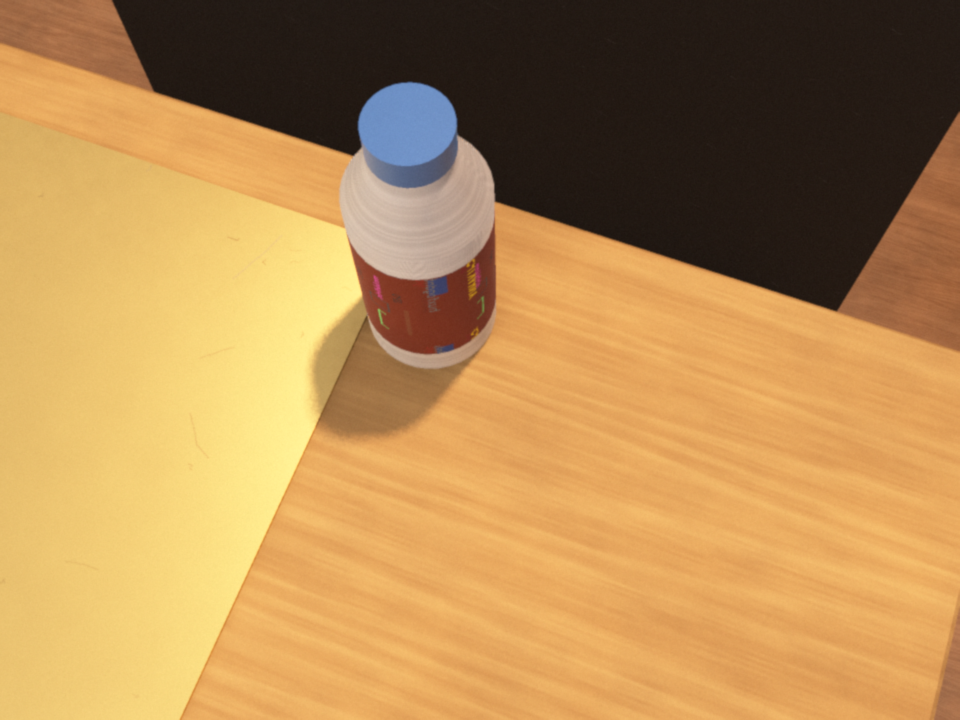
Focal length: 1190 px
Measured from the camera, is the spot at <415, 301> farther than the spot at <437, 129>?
yes
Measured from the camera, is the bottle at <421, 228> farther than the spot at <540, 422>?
no
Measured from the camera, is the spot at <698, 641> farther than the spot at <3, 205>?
no
